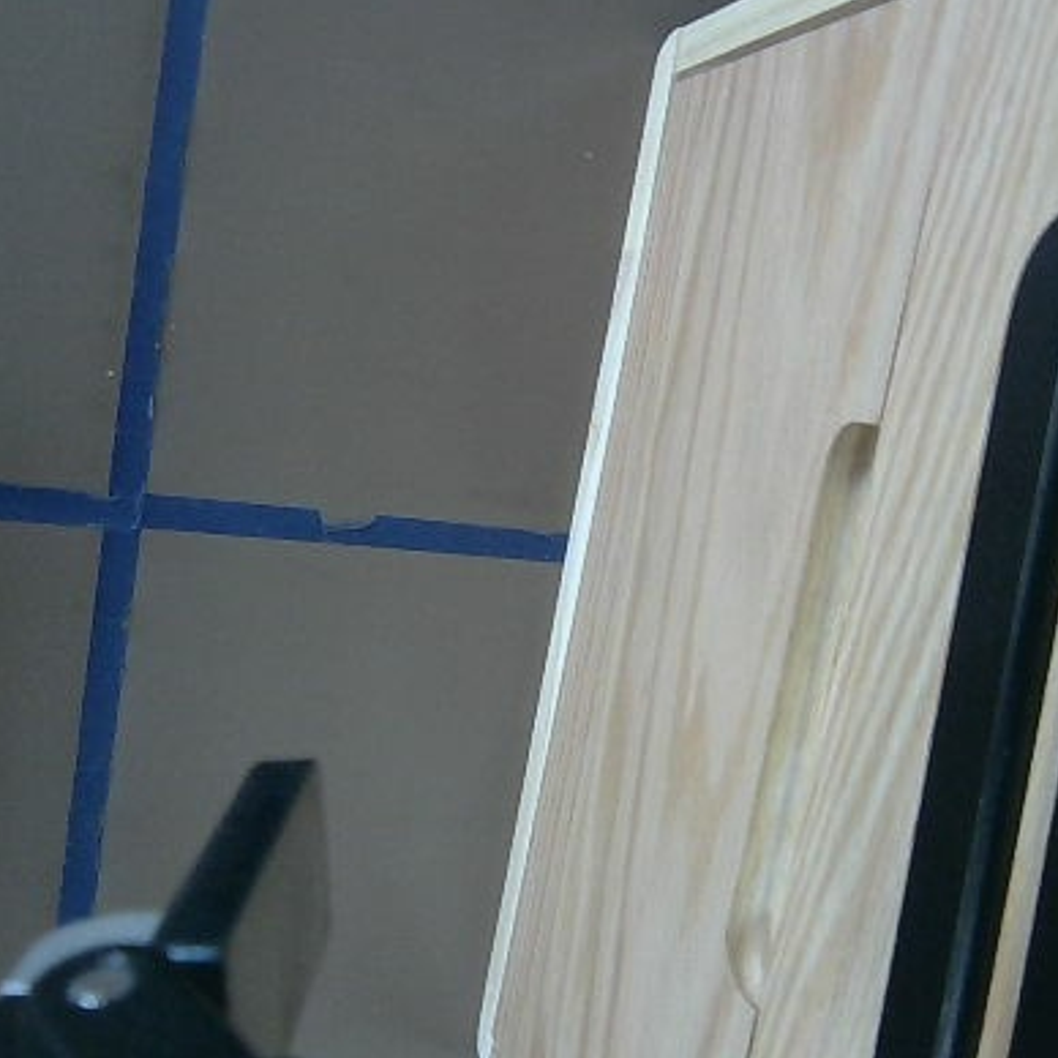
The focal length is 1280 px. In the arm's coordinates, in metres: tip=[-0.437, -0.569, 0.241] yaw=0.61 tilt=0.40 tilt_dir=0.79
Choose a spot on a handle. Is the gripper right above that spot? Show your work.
Handle: pixel (1034, 658)
Where the gripper would land: (361, 521)
Gap right in the picture ≈ 0.039 m
Gap up in the picture ≈ 0.017 m, ignoring height (the point only appears below the landing spot because of the viewpoint)
Picture right, in the arm's axes = (cos(yaw), sin(yaw)) = (cos(0.61), sin(0.61)) = (0.820, 0.573)
Picture up, in the arm's axes = (-sin(yaw), cos(yaw)) = (-0.573, 0.820)
Move = gap right × picture right + gap up × picture up = 0.039 × (0.820, 0.573) + 0.017 × (-0.573, 0.820) = (0.022, 0.036) m
Goal = tip + move = (-0.437, -0.569) + (0.022, 0.036) = (-0.415, -0.533) m
Length of the move = √(0.022² + 0.036²) = 0.042 m
Lined up (within 0.02 m)? 0.042 ≥ 0.02, so no
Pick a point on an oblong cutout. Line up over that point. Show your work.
Oblong cutout: pixel (808, 715)
Where the gripper would land: (361, 521)
Gap right in the picture ≈ 0.060 m
Gap up in the picture ≈ -0.020 m
Picture right, in the arm's axes = (cos(yaw), sin(yaw)) = (cos(0.61), sin(0.61)) = (0.820, 0.573)
Picture up, in the arm's axes = (-sin(yaw), cos(yaw)) = (-0.573, 0.820)
Move = gap right × picture right + gap up × picture up = 0.060 × (0.820, 0.573) + (-0.020) × (-0.573, 0.820) = (0.061, 0.018) m
Goal = tip + move = (-0.437, -0.569) + (0.061, 0.018) = (-0.376, -0.551) m
Length of the move = √(0.061² + 0.018²) = 0.064 m
Lined up before moving (within 0.02 m)? 0.064 ≥ 0.02, so no
